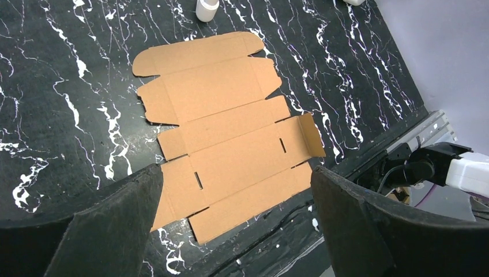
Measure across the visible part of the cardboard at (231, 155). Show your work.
Actual size ~ 33.5 cm
Opposite edges: (210, 37), (243, 221)
Size in the image = sqrt((243 - 210)**2 + (221 - 37)**2) = 187 px
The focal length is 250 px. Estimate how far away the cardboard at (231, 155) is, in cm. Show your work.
Distance = focal length * actual size / size in the image = 250 * 33.5 / 187 = 44.8 cm
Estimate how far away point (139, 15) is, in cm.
41.7
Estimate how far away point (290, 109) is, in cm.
50.2
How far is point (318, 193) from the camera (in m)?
0.138
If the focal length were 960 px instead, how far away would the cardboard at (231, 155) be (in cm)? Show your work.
Distance = focal length * actual size / size in the image = 960 * 33.5 / 187 = 172.0 cm
